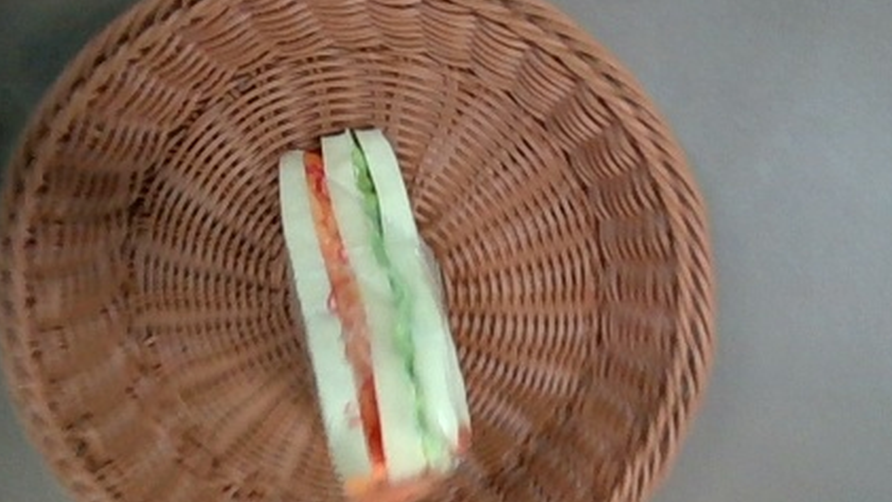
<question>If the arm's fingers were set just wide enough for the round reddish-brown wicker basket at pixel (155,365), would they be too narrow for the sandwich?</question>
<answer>No.</answer>
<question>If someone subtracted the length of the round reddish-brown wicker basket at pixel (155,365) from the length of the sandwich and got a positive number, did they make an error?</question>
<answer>Yes.</answer>
